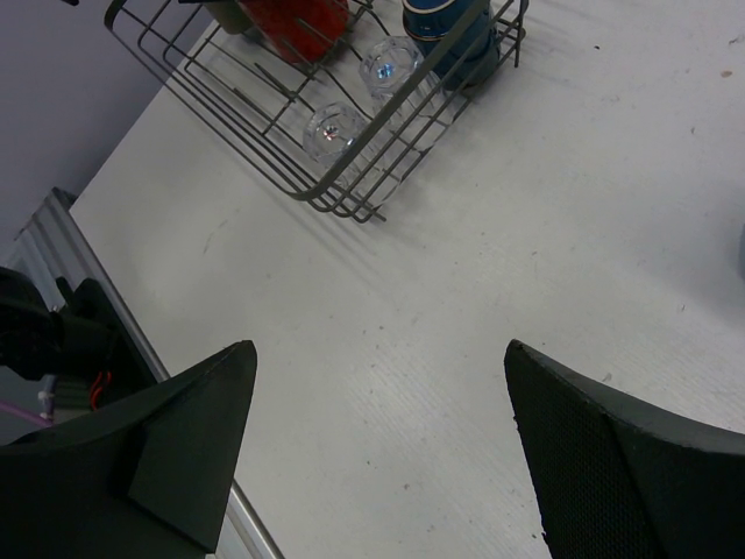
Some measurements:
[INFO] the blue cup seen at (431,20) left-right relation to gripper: right
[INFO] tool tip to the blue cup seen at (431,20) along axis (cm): 26.3
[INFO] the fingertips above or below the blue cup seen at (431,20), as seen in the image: below
